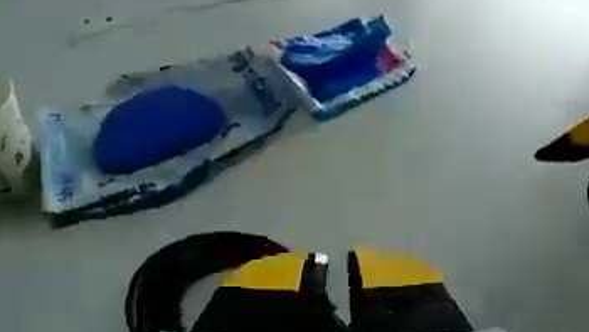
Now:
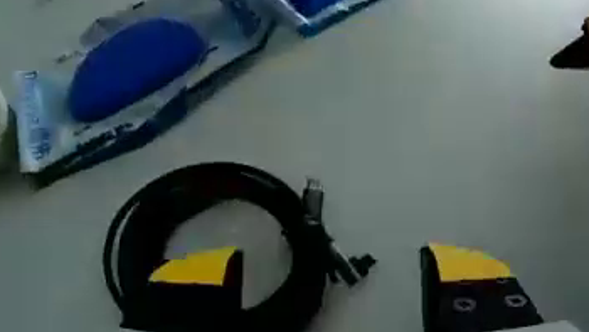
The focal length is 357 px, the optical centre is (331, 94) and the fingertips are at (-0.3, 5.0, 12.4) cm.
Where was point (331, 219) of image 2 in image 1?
[333, 288]
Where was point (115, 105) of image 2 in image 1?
[139, 162]
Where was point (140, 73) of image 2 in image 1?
[164, 137]
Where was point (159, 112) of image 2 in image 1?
[182, 179]
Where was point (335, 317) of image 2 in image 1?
out of view
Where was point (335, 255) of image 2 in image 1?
[338, 321]
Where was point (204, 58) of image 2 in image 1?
[226, 132]
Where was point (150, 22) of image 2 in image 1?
[176, 89]
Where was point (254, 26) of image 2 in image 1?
[274, 107]
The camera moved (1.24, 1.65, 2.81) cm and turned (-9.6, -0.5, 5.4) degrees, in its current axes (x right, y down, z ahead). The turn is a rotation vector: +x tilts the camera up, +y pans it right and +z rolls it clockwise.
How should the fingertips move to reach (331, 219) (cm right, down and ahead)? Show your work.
In image 1: (333, 288)
Lens distortion: too large to triangulate
Depth by eye ≈ 17.7 cm
Right of the camera ≈ 0.0 cm
Down from the camera ≈ 6.5 cm
Offset = (right, down, depth) − fingertips = (0.0, 6.5, 17.7) − (-0.3, 5.0, 12.4) = (0.3, 1.5, 5.3) cm
Between the fingers? no
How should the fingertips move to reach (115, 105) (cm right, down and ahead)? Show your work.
In image 1: (139, 162)
Lens distortion: too large to triangulate
Depth by eye ≈ 20.6 cm
Right of the camera ≈ -14.4 cm
Down from the camera ≈ 0.7 cm
Offset = (right, down, depth) − fingertips = (-14.4, 0.7, 20.6) − (-0.3, 5.0, 12.4) = (-14.1, -4.3, 8.2) cm
Between the fingers? no
